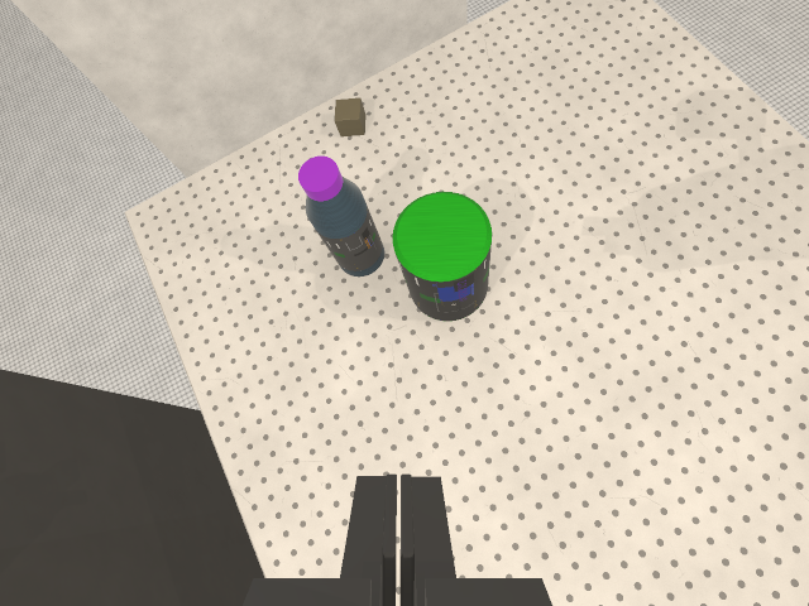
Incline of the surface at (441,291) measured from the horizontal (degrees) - 90 degrees
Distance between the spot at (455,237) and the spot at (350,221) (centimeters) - 9cm
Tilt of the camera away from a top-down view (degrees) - 20 degrees
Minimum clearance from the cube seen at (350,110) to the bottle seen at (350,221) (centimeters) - 12cm
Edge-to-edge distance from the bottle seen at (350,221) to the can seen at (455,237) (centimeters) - 3cm
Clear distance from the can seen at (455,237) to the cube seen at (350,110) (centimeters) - 16cm
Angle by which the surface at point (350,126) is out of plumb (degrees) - 0 degrees
